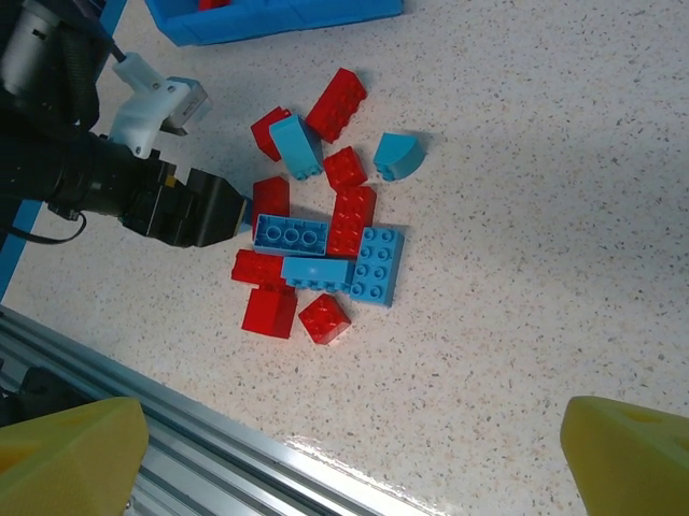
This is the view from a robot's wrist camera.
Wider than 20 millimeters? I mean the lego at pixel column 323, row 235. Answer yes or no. yes
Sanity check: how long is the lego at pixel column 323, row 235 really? 65 millimeters
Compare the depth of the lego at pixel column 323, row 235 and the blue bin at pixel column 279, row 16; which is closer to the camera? the lego
